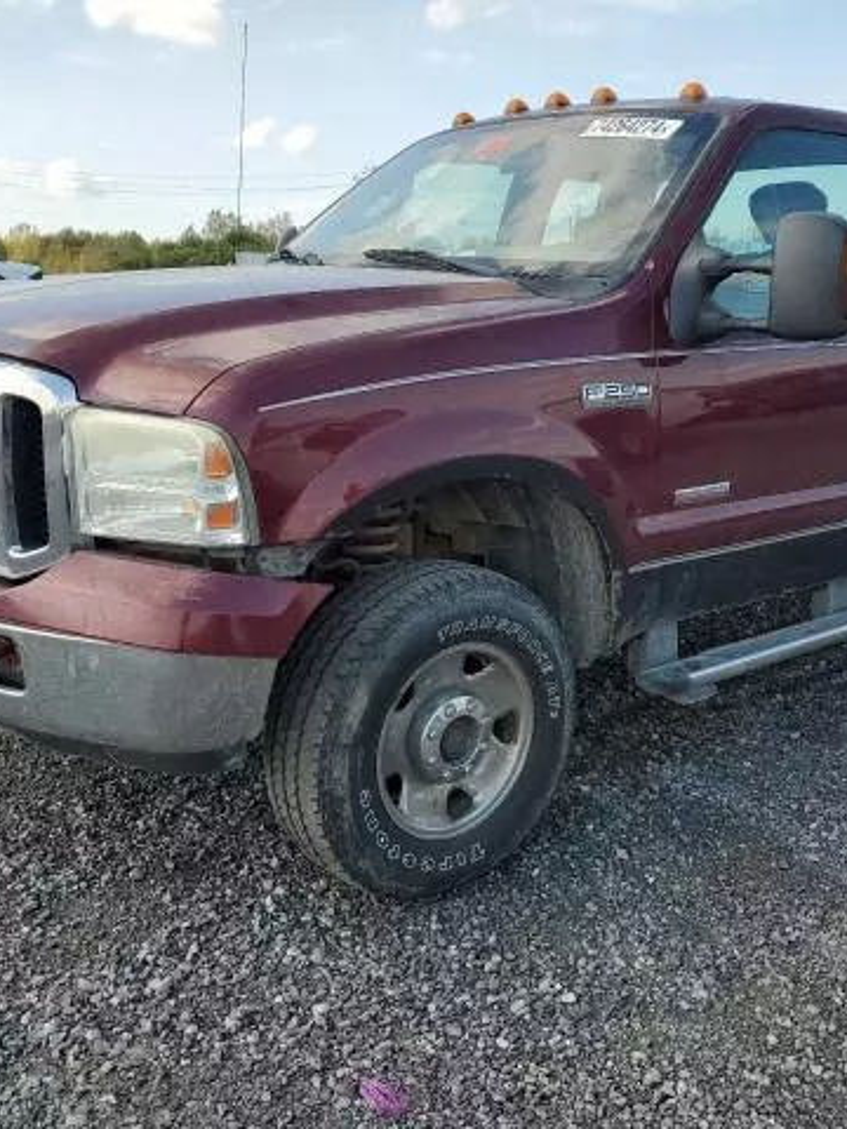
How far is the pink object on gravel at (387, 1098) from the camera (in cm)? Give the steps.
Opposite edges: (358, 1089), (409, 1109)
Real size ≈ 10.5 cm
Size in pixels = √((409 - 358)² + (1109 - 1089)²) = 55 px
Focal length ≈ 1220 px
Depth = focal length · real size / size in pixels = 1220 · 10.5 / 55 = 232.9 cm
